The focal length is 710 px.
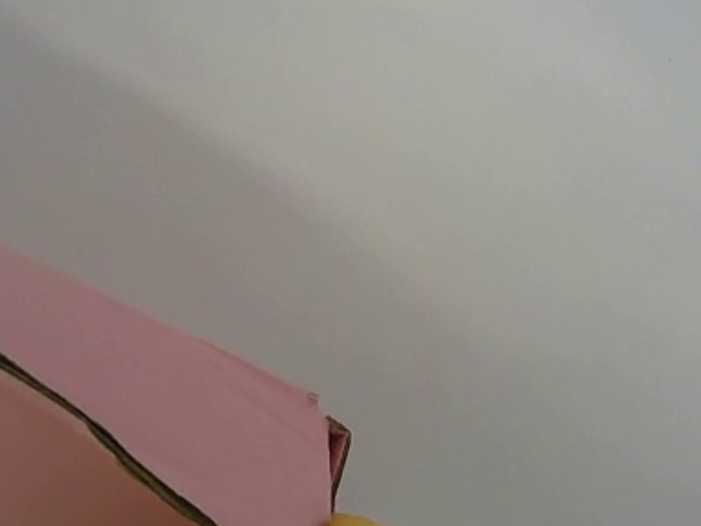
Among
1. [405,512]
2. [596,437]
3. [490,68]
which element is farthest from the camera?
[490,68]

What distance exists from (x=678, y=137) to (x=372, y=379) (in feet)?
0.57

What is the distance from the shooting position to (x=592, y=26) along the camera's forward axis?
30.4cm

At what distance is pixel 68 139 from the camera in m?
0.21

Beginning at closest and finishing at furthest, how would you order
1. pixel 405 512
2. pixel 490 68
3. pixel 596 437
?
1. pixel 405 512
2. pixel 596 437
3. pixel 490 68

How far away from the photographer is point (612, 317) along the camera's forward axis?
0.860ft

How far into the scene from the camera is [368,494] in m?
0.21

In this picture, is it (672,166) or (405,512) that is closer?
(405,512)

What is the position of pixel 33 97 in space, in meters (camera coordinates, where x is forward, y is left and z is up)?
(0.211, 0.096, 0.050)

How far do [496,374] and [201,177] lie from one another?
0.12m

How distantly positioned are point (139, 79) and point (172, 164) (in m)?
0.03

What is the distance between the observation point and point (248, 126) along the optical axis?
23.4cm

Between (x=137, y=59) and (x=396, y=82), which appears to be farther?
(x=396, y=82)

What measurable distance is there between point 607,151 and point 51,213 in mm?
206

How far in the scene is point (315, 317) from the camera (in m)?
0.22

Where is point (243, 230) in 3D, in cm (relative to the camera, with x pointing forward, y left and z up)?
(22.2, 3.4, 1.0)

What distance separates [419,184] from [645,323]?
9.9cm

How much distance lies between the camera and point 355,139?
24.7 centimetres

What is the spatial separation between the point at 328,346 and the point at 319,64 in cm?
10.0

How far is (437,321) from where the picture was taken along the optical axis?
0.24 meters

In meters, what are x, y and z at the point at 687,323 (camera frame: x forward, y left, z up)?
(0.273, -0.126, -0.023)

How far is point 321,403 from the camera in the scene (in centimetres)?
21.4

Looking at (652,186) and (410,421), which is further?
(652,186)
